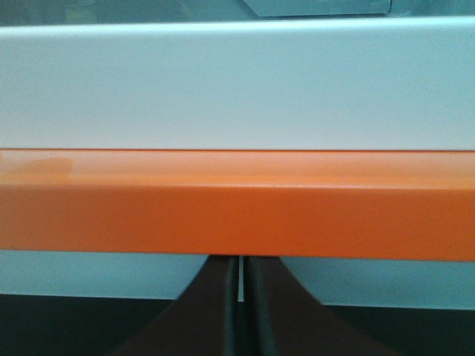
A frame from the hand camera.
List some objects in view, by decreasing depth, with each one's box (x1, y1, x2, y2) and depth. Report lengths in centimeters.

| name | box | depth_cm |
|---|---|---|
| white metal panel | [0, 17, 475, 150] | 9.8 |
| orange metal beam | [0, 150, 475, 261] | 8.7 |

